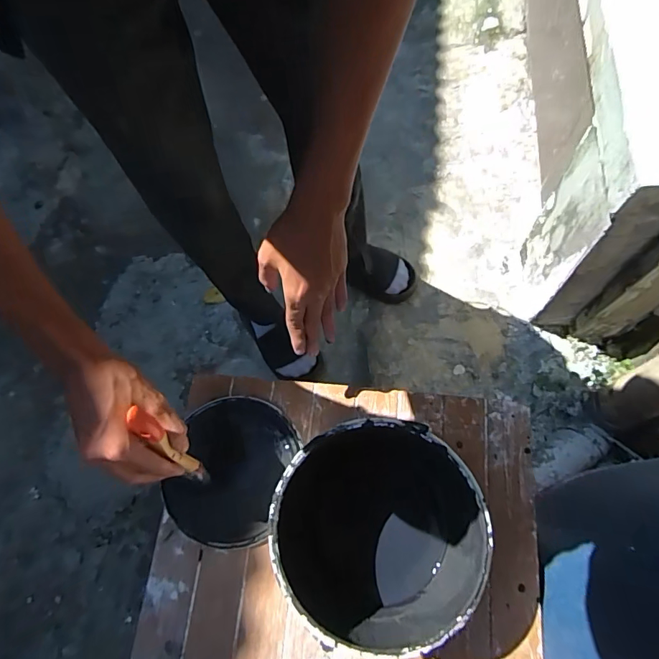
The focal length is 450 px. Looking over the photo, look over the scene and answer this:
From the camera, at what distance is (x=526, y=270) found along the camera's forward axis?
1.05m

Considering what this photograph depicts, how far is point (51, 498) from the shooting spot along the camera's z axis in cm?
101.7

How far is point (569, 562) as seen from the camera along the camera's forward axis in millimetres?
494

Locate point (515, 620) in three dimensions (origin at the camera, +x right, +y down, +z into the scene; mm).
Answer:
(209, 326, 494)

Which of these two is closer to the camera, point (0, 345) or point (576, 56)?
point (576, 56)

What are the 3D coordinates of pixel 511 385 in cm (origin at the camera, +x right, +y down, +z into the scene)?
(40.9, 12.5, 99.5)

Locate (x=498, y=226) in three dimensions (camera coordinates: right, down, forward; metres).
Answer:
(0.441, -0.268, 1.161)

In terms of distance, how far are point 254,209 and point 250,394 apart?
844mm

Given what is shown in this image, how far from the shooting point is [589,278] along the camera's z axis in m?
0.84

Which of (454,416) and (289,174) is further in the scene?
(289,174)

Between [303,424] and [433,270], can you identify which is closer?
[303,424]

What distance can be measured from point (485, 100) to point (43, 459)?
1.53 metres

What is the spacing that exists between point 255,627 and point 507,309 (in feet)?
2.83

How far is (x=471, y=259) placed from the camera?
1137mm

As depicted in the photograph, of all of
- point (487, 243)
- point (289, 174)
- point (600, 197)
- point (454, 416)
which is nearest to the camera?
point (454, 416)

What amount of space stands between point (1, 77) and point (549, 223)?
1640 millimetres

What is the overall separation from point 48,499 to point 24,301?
87.7 centimetres

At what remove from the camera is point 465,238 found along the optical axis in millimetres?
1166

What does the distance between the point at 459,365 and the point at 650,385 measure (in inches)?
14.26

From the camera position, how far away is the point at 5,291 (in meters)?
0.34

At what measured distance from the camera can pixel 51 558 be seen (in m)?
0.97

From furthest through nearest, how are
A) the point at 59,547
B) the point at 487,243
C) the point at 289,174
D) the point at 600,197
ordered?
the point at 289,174 → the point at 487,243 → the point at 59,547 → the point at 600,197

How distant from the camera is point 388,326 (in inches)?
41.90
